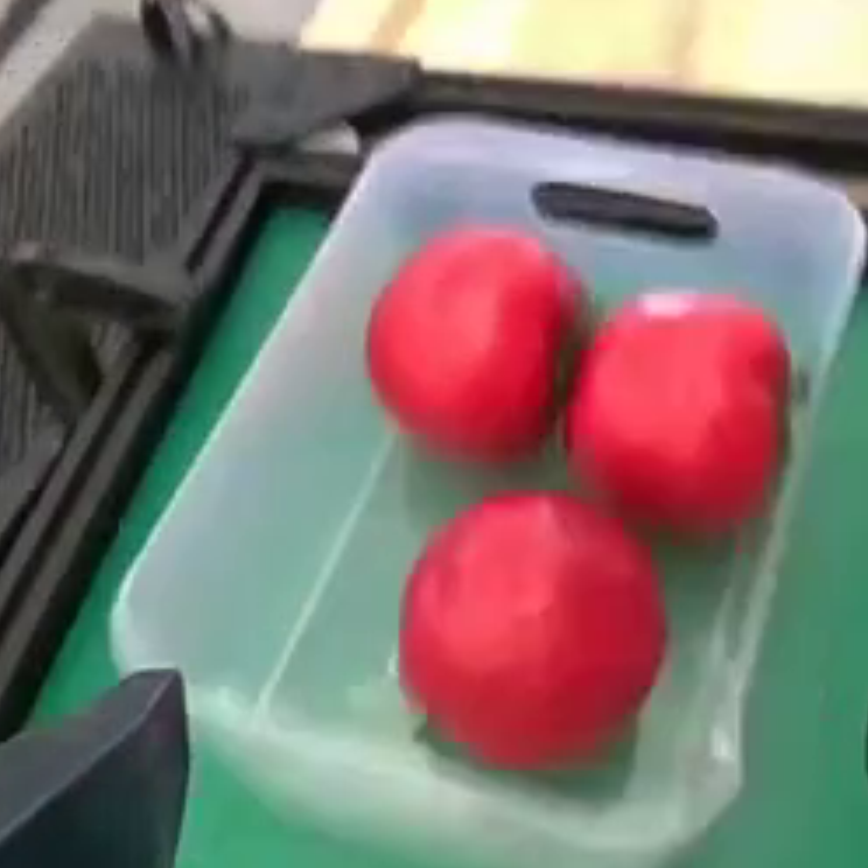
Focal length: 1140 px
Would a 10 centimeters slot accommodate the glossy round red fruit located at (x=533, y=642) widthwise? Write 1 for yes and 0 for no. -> 1
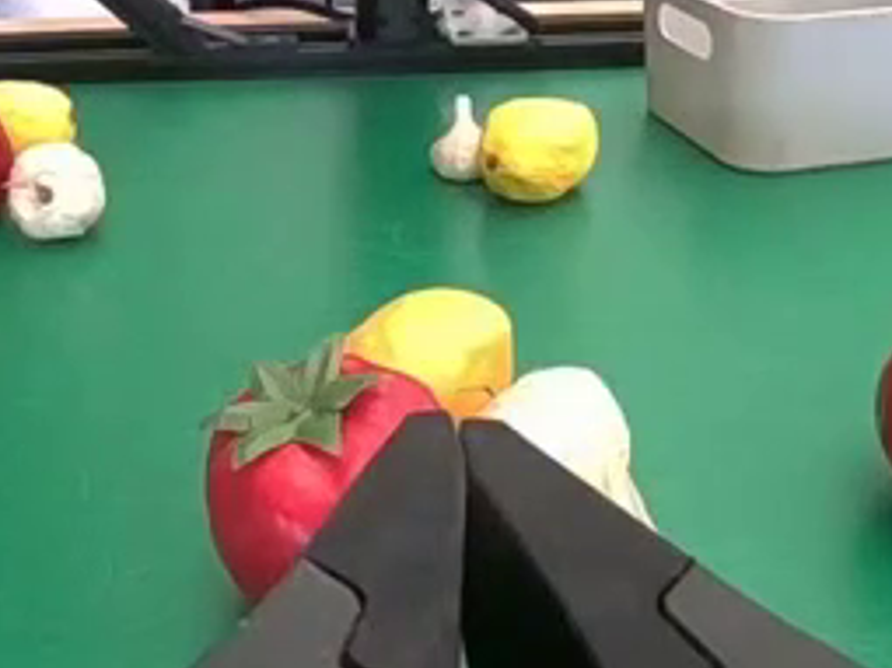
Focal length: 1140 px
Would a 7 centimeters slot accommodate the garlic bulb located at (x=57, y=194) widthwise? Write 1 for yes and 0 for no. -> 1
